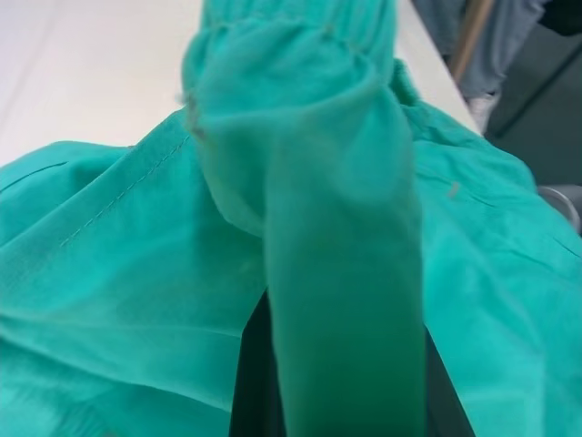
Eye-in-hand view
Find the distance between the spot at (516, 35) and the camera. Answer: ~94.8 cm.
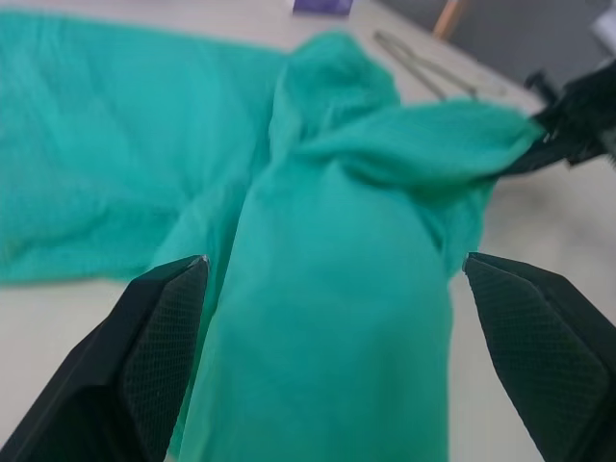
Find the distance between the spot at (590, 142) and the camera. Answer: ~23.6 cm.
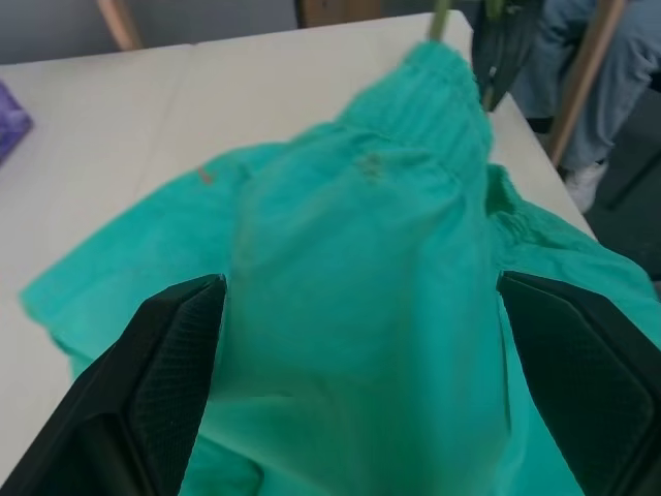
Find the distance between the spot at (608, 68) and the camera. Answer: ~90.9 cm.
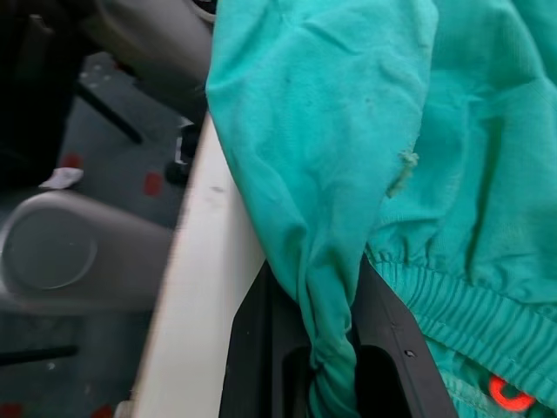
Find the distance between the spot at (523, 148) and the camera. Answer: ~9.6 cm.
